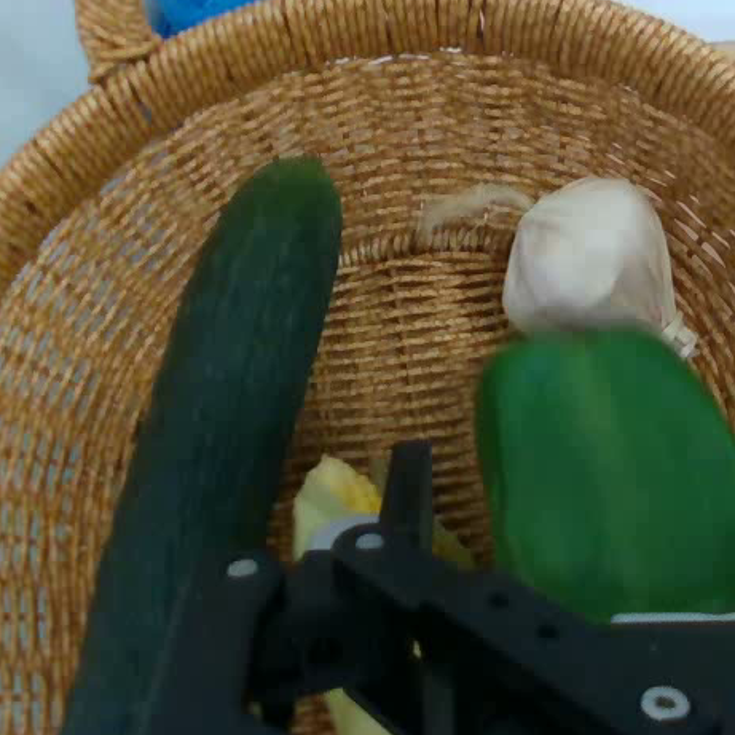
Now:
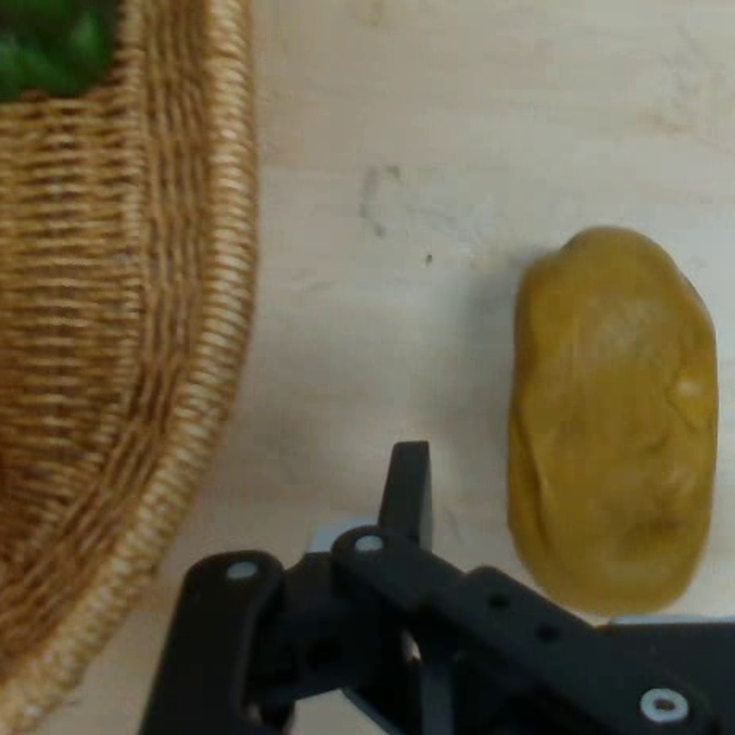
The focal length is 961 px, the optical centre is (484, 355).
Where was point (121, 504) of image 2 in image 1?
out of view
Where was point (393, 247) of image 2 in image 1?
out of view
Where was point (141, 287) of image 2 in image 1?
out of view
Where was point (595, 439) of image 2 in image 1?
out of view
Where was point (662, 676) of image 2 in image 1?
on the gripper
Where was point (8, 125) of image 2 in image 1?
hidden
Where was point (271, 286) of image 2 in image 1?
out of view
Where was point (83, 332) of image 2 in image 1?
out of view
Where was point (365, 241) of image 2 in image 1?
out of view
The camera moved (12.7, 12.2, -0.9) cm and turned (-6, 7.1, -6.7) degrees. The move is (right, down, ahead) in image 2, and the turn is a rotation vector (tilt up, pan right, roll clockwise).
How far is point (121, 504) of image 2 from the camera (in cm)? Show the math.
Match in image 1: out of view, so can't triangulate
Depth by eye ≈ 25.2 cm
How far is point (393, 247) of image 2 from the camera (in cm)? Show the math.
Match in image 1: out of view, so can't triangulate
Depth by eye ≈ 28.1 cm
